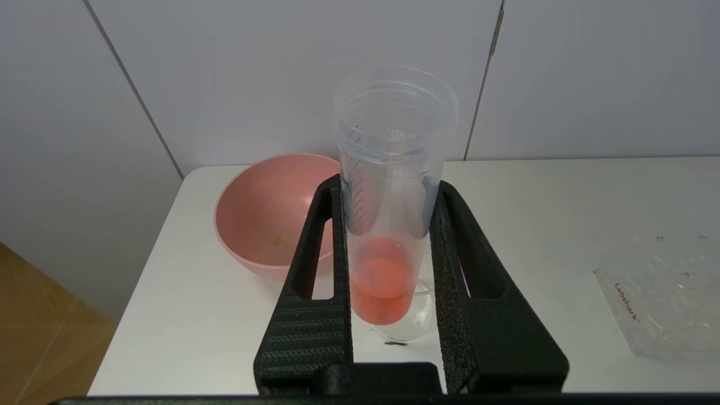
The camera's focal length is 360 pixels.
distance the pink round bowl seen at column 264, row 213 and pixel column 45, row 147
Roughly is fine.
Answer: Approx. 13 inches.
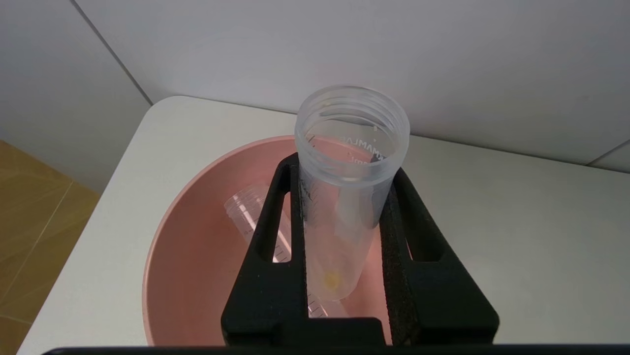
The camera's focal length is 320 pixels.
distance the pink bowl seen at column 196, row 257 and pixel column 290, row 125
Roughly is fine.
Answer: Approx. 5 inches.
